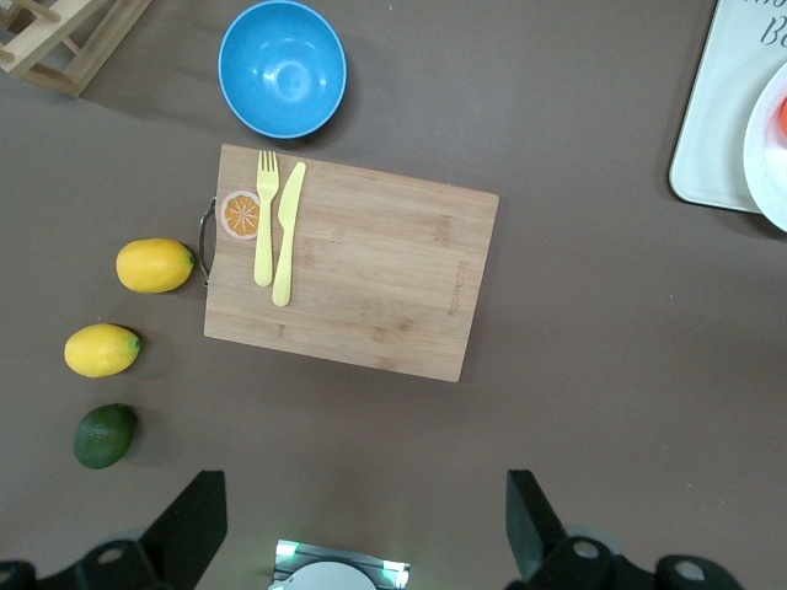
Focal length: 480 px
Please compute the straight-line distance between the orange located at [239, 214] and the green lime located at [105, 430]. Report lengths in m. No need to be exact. 0.32
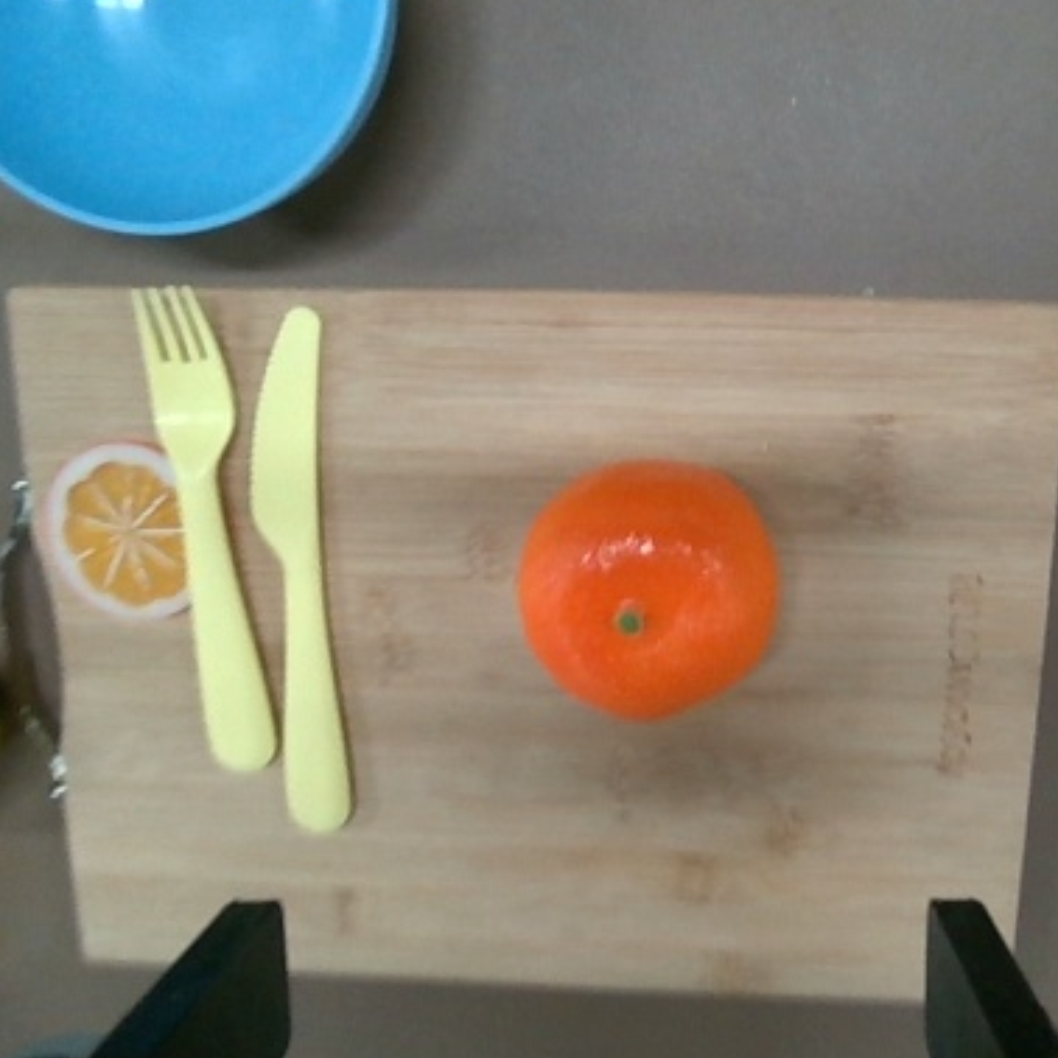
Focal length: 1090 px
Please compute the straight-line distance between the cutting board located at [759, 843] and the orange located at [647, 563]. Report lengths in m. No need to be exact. 0.13
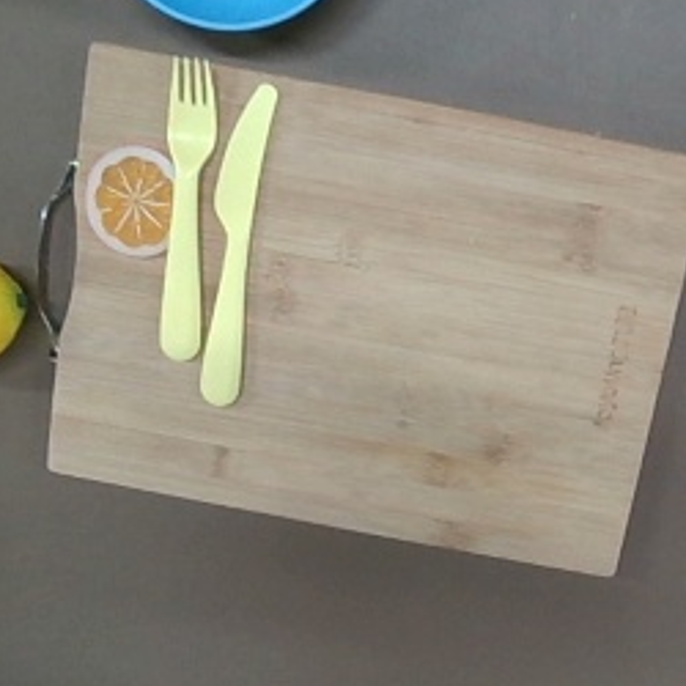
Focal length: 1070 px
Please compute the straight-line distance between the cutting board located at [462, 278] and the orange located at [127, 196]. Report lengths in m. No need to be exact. 0.18
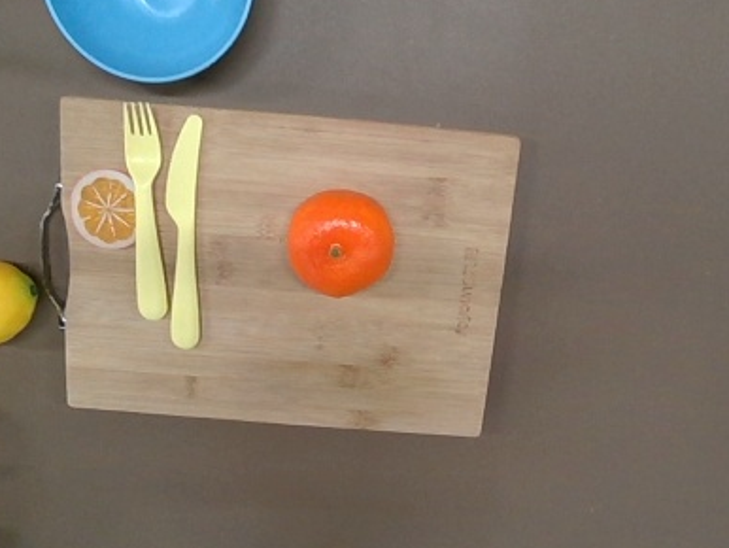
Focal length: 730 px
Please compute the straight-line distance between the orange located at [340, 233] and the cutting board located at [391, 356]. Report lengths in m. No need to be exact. 0.13
